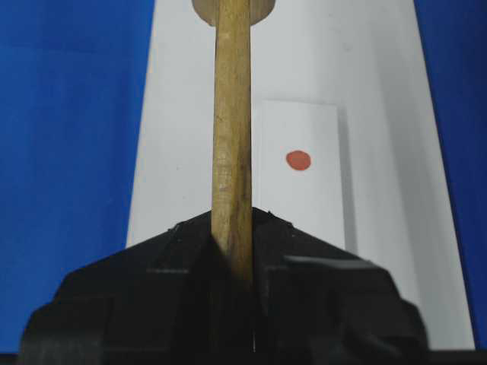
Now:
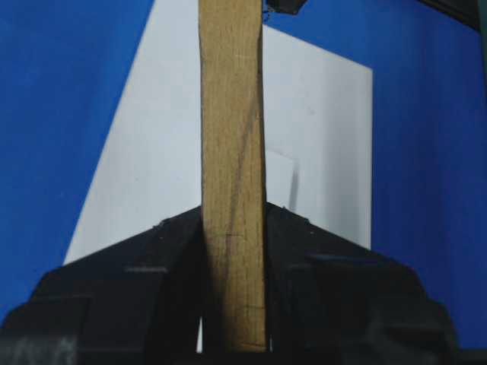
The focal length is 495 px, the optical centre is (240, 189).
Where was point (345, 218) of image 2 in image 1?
[408, 156]
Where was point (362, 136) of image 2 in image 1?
[411, 62]
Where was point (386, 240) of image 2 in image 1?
[462, 169]
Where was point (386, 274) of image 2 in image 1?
on the gripper
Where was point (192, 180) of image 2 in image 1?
hidden
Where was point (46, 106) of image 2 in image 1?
[76, 123]
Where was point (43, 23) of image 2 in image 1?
[56, 43]
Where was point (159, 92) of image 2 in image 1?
[182, 78]
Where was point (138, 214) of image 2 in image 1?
[186, 205]
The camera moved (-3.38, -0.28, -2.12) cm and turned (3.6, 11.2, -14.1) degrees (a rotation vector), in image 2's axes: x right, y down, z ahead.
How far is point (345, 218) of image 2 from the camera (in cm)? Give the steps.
Same point in image 1: (408, 156)
Lens distortion: small
Without the rotation = (408, 156) rotated by (-3.6, -11.2, 14.1) degrees = (306, 216)
Shift in x = 306 − 345 = -39 px
Pixels from centre = 306 − 240 = 66 px
Depth = (focal length × move right − pixels from centre × move ahead) / shift = (495 × (-3.38) − 66 × (-2.12)) / (-39) = (-1673.1 − (-139.92)) / (-39) = -1533.18 / (-39) = 39.3 cm
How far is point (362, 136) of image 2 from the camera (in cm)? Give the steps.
Same point in image 1: (411, 62)
Lens distortion: small
Without the rotation = (411, 62) rotated by (-3.6, -11.2, 14.1) degrees = (328, 131)
Shift in x = 328 − 362 = -34 px
Pixels from centre = 328 − 240 = 88 px
Depth = (focal length × move right − pixels from centre × move ahead) / shift = (495 × (-3.38) − 88 × (-2.12)) / (-34) = (-1673.1 − (-186.56)) / (-34) = -1486.54 / (-34) = 43.7 cm
